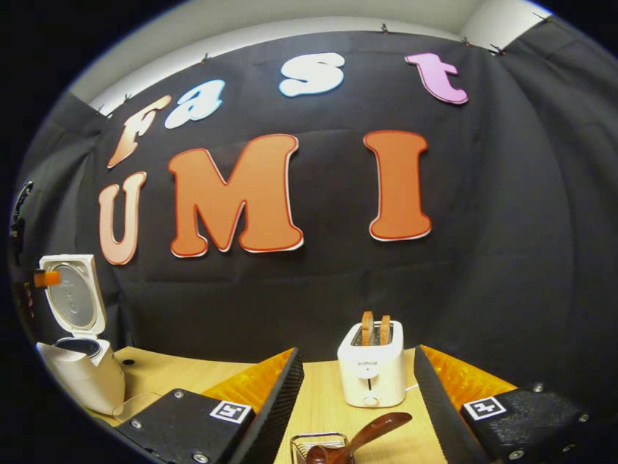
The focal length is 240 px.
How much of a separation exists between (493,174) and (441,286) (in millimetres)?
376

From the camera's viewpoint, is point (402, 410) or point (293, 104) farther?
point (293, 104)

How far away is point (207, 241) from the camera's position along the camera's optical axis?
0.54 meters

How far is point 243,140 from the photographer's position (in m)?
0.54

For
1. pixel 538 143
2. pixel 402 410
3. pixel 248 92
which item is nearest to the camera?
pixel 402 410

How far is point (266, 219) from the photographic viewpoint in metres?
0.52

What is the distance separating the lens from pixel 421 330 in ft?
1.75

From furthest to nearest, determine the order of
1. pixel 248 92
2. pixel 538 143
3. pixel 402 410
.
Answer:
pixel 248 92, pixel 538 143, pixel 402 410

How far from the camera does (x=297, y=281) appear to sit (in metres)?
0.53

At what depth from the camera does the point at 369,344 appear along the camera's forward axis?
15.36 inches

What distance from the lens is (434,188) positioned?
0.50 metres

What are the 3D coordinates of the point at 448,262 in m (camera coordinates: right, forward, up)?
(0.343, 0.506, -0.084)

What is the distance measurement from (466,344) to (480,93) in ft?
2.93

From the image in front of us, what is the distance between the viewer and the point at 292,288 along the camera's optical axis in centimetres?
53.5

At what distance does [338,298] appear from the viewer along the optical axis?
20.93 inches

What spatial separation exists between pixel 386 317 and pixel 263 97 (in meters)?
0.69

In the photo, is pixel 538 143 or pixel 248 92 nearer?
pixel 538 143

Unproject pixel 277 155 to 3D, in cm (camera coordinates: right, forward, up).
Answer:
(-7.8, 52.1, 20.1)

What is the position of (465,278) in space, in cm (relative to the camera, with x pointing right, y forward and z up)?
(39.9, 50.0, -13.5)

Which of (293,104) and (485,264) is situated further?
(293,104)

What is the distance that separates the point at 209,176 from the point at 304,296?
402 mm

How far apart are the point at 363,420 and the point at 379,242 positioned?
0.43 m

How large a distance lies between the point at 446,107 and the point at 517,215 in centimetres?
39.4
